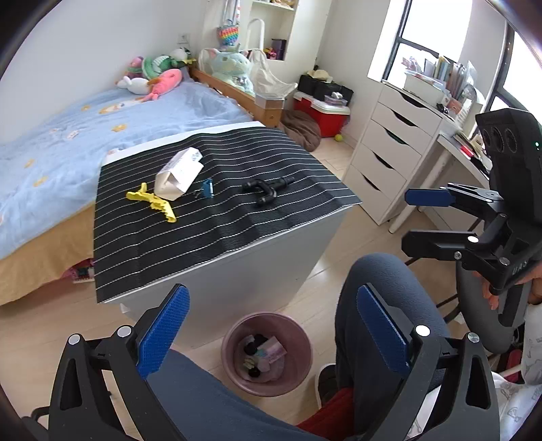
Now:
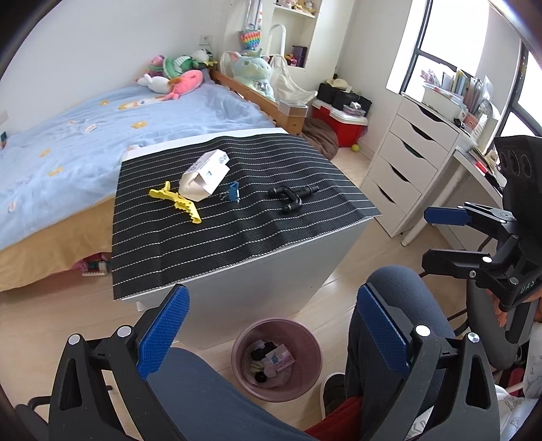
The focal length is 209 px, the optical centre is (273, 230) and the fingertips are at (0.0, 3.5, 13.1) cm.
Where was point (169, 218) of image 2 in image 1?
[146, 219]
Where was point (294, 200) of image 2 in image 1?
[268, 193]
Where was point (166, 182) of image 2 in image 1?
[143, 184]
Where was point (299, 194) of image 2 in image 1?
[274, 187]
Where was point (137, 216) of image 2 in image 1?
[116, 219]
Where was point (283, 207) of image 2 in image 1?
[257, 200]
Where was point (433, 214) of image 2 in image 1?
[414, 196]
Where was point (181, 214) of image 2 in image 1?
[157, 214]
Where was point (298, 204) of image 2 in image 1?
[273, 196]
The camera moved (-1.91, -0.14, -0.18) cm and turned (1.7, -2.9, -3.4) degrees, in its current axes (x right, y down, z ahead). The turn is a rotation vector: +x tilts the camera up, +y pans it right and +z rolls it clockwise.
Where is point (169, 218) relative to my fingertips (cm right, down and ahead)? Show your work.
Match in image 1: (146, 219)
Lens distortion: too large to triangulate
Estimated depth ≈ 25.8 cm
Right of the camera ≈ -14.1 cm
Down from the camera ≈ -1.5 cm
From the fingertips = (right, down, depth) - fingertips = (-14.1, -1.5, 25.8) - (0.0, 3.5, 13.1) = (-14.1, -5.0, 12.7) cm
Between the fingers? no
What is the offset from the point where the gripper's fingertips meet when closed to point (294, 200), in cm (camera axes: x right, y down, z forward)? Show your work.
Match in image 1: (268, 193)
Lens distortion: too large to triangulate
Estimated depth ≈ 30.4 cm
Right of the camera = (x - centre x) * depth / focal length = (294 - 273) * 30.4 / 209 = 3.1 cm
Down from the camera = (y - centre y) * depth / focal length = (200 - 230) * 30.4 / 209 = -4.4 cm
From the fingertips = (right, down, depth) - fingertips = (3.1, -4.4, 30.4) - (0.0, 3.5, 13.1) = (3.1, -7.9, 17.3) cm
Between the fingers? no
